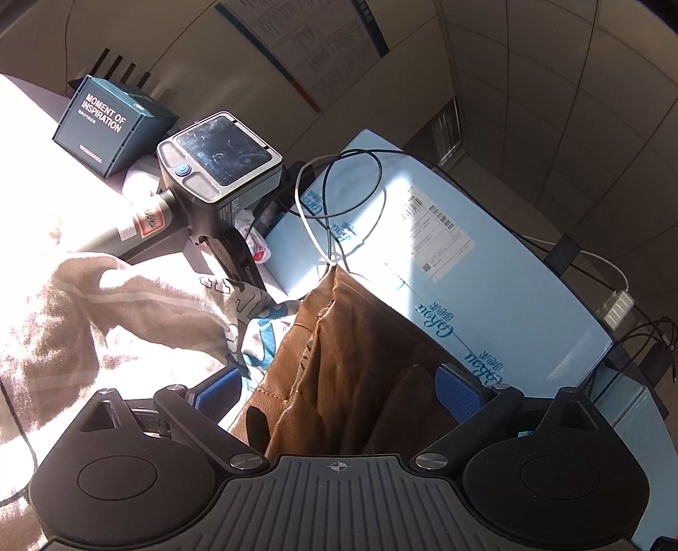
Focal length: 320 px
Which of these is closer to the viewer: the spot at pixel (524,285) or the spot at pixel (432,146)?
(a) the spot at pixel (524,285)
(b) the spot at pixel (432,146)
a
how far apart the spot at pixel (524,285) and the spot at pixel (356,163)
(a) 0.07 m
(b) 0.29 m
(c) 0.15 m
b
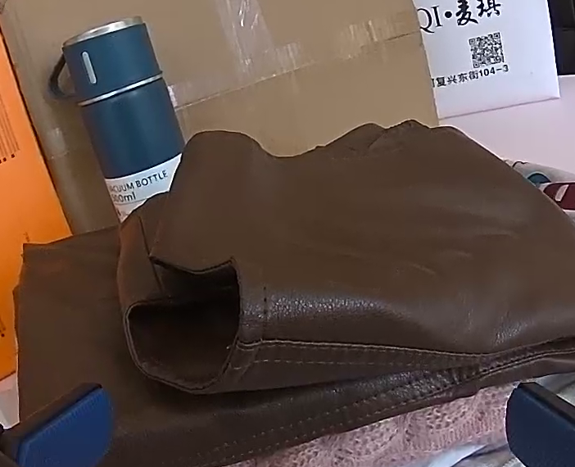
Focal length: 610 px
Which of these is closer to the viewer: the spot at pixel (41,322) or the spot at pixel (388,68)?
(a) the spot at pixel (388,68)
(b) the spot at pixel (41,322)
b
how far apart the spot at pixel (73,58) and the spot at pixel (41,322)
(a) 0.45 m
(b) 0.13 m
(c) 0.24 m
c
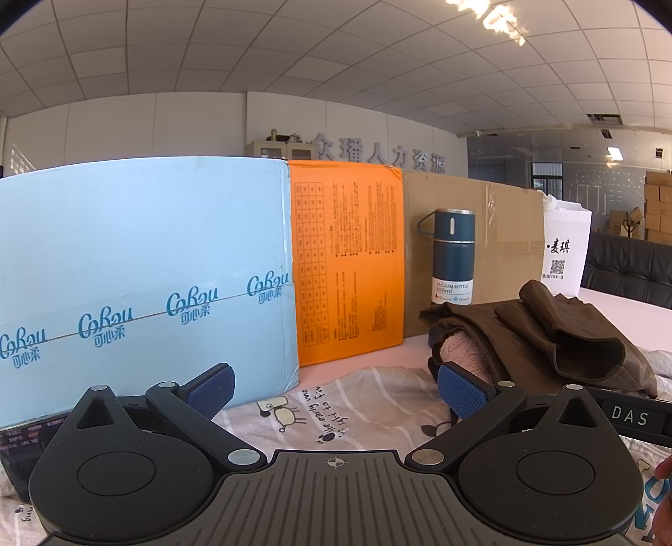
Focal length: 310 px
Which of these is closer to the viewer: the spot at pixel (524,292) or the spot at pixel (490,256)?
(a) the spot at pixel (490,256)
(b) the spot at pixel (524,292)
b
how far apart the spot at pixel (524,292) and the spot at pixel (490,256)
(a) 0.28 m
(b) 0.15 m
a
